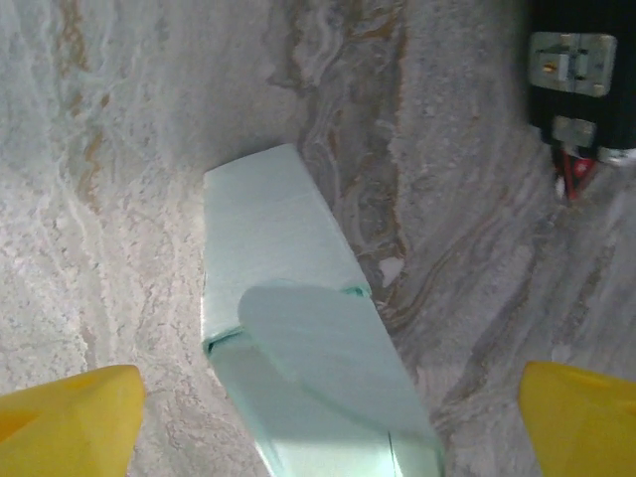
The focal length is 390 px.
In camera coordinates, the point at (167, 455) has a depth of 24.0 cm.
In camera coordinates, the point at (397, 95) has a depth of 19.0 cm.
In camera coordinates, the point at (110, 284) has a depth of 17.5 cm.
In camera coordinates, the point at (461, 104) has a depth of 20.8 cm.
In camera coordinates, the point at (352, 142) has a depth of 19.2 cm.
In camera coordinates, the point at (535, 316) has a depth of 34.9 cm.
